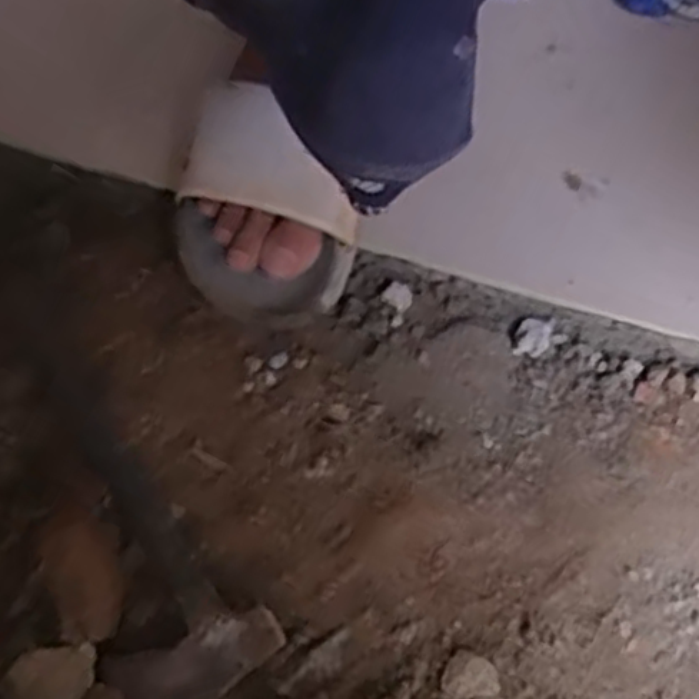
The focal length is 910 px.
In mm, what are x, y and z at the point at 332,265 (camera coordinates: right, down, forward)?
(-11, -50, 543)

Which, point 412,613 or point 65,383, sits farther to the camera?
point 65,383

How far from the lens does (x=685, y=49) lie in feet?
2.101

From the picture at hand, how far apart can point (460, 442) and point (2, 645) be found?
285mm

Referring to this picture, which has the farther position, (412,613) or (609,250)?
(609,250)

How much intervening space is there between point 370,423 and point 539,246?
0.151 meters

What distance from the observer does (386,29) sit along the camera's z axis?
242mm

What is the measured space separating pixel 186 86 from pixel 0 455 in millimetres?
275

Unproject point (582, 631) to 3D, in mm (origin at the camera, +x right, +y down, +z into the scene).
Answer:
(123, 151, 498)

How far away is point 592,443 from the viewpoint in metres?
0.549

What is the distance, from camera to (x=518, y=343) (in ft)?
1.877

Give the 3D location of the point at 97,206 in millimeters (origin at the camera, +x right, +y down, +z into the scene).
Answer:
(-167, -95, 589)

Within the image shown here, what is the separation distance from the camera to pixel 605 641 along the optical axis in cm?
49.7

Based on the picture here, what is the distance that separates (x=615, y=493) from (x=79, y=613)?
0.997 ft

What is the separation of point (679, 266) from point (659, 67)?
15.1 cm

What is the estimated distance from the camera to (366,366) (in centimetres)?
56.5

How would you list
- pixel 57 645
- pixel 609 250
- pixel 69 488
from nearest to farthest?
pixel 57 645 < pixel 69 488 < pixel 609 250

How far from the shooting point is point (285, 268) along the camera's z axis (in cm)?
53.8

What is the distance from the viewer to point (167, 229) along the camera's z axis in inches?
23.06

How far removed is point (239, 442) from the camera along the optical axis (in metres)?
0.541

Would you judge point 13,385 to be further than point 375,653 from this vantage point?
Yes

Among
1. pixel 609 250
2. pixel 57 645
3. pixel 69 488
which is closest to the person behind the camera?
pixel 57 645

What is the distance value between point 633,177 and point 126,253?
32.8 centimetres
